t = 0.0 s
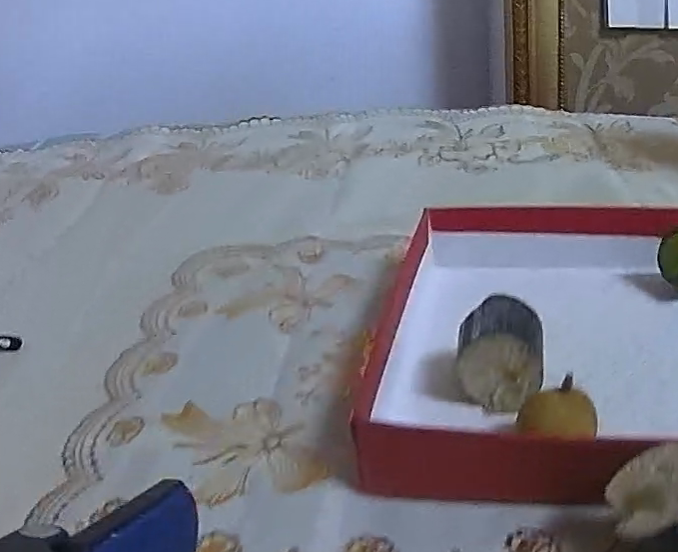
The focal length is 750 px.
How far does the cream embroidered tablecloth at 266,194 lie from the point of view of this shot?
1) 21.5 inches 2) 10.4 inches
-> 1) 21.5 inches
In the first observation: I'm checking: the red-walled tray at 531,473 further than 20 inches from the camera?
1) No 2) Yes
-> 1) No
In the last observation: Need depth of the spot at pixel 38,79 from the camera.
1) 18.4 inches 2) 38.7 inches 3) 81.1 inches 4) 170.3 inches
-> 2) 38.7 inches
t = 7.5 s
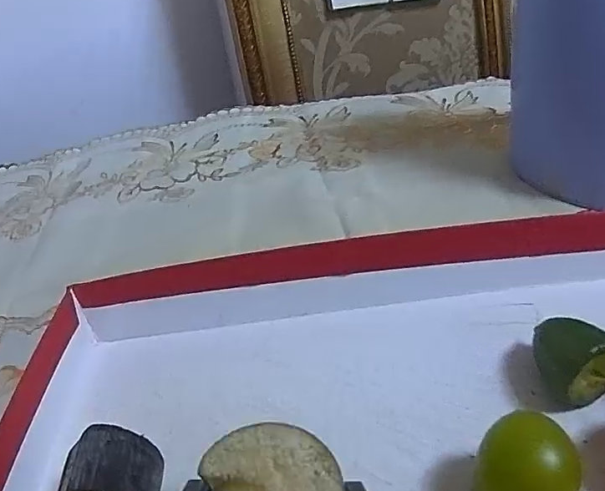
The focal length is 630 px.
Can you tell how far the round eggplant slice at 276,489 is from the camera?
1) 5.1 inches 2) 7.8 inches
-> 1) 5.1 inches
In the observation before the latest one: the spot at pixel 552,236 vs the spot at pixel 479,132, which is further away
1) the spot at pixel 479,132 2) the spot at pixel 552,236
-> 1) the spot at pixel 479,132
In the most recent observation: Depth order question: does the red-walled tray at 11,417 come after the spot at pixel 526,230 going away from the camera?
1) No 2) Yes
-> 1) No
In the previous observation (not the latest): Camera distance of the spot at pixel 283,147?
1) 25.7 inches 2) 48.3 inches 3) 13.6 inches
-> 1) 25.7 inches
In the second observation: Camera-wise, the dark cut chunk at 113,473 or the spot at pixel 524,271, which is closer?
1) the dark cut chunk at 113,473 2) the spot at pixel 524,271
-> 1) the dark cut chunk at 113,473
